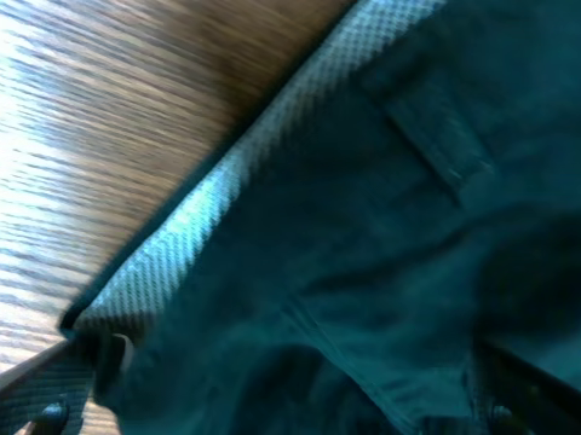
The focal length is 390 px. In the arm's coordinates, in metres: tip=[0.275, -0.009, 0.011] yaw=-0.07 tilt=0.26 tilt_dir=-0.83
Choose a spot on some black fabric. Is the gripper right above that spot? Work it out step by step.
Black fabric: at (447, 218)
Where the gripper would land: (265, 302)
Gap right in the image ~ 0.051 m
Gap up in the image ~ 0.021 m
Image right, in the arm's axes = (cos(yaw), sin(yaw)) = (cos(-0.07), sin(-0.07)) = (0.998, -0.070)
Image up, in the arm's axes = (-sin(yaw), cos(yaw)) = (0.070, 0.998)
Move = gap right * image right + gap up * image up = 0.051 * (0.998, -0.070) + 0.021 * (0.070, 0.998) = (0.052, 0.017) m
Goal = tip + move = (0.275, -0.009) + (0.052, 0.017) = (0.327, 0.008) m
Length of the move = sqrt(0.052**2 + 0.017**2) = 0.055 m
Lined up (within 0.02 m)? 0.055 >= 0.02, so no
